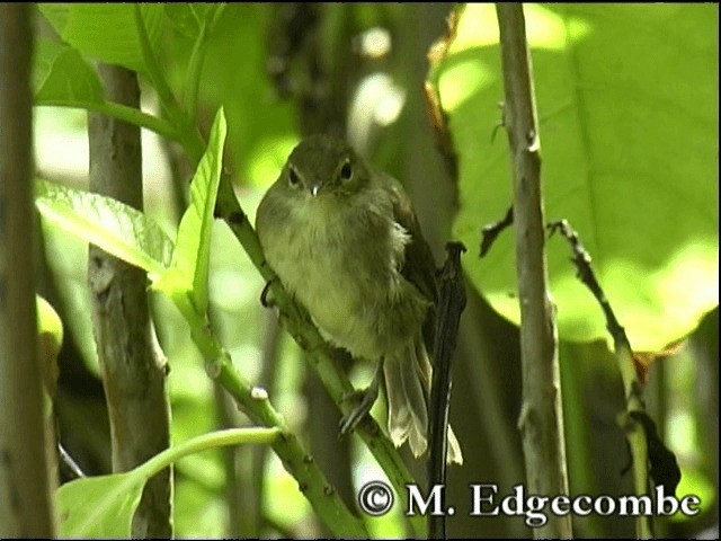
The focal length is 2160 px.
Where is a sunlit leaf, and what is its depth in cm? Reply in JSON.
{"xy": [599, 160], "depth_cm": 74.6}
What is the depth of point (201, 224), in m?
0.599
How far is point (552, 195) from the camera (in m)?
0.745
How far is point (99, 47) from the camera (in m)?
0.624
